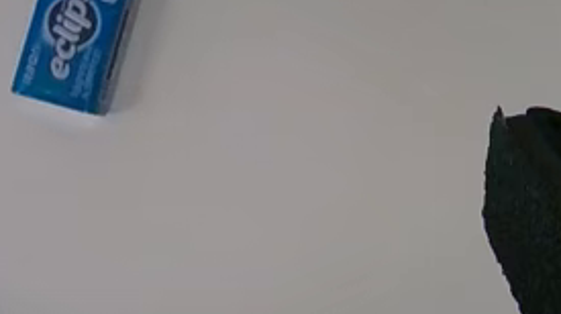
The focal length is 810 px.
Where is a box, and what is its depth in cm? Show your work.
Position in the image: (80, 17)
Edge pixels: (35, 4), (129, 30)
Apparent span = sqrt((129 - 35)**2 + (30 - 4)**2) = 98 px
True span ~ 4.1 cm
Depth = focal length * true span / apparent span = 810 * 4.1 / 98 = 33.9 cm
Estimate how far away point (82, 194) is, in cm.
34.8
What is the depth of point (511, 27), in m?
0.343
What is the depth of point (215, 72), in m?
0.349
